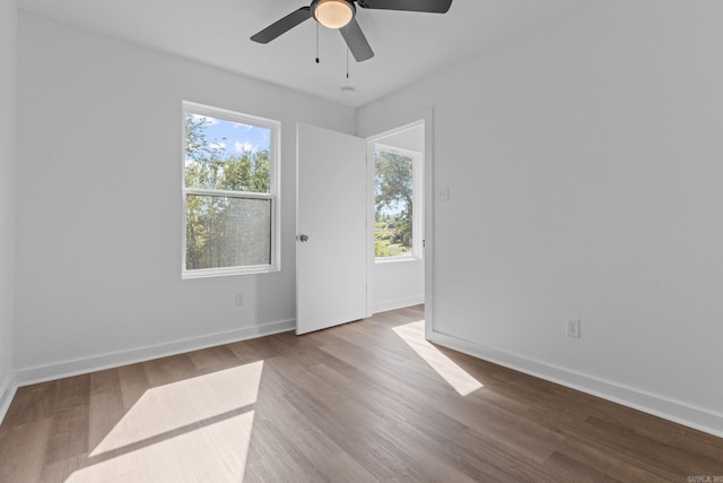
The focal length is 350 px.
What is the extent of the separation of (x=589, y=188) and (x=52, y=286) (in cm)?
372

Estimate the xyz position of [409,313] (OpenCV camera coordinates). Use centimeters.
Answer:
(60, 90, 433)

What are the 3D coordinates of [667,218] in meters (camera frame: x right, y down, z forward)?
(1.71, -0.13, 1.96)

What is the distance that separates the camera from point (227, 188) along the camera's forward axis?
332cm

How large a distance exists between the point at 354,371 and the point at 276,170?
7.06 feet

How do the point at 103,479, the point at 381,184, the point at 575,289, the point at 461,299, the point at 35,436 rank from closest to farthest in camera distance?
the point at 103,479
the point at 35,436
the point at 575,289
the point at 461,299
the point at 381,184

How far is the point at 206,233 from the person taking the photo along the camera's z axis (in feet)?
10.5

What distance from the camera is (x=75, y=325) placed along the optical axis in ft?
8.34

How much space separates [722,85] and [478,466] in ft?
7.36

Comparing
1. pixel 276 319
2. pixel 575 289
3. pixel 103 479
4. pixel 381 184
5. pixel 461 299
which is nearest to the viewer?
pixel 103 479

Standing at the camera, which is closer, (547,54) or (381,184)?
(547,54)

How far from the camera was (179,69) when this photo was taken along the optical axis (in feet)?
9.74

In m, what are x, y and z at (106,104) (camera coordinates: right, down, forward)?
(-1.93, -1.04, 2.64)

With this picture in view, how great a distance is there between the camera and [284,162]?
3.61 meters

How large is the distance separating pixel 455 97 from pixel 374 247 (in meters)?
1.94

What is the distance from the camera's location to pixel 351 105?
4.12 m

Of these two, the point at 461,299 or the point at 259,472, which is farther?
the point at 461,299

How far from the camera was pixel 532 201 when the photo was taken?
2.55m

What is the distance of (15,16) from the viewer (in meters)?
2.29

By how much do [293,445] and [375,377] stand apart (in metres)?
0.90

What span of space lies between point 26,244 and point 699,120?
416cm

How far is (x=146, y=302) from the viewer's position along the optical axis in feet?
9.28

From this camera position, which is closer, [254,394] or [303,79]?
[254,394]
